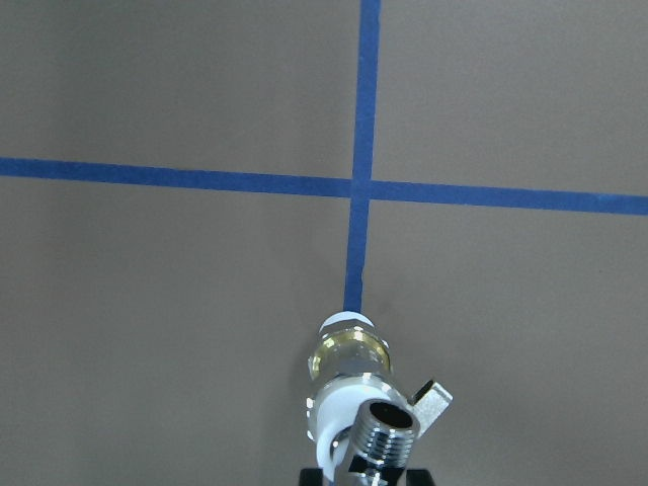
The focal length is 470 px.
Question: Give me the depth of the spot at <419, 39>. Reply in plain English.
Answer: Measured from the camera, the spot at <419, 39> is 23.1 cm away.

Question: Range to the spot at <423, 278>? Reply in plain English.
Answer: The spot at <423, 278> sits 25.3 cm from the camera.

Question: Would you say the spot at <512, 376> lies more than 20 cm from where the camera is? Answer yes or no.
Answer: Yes

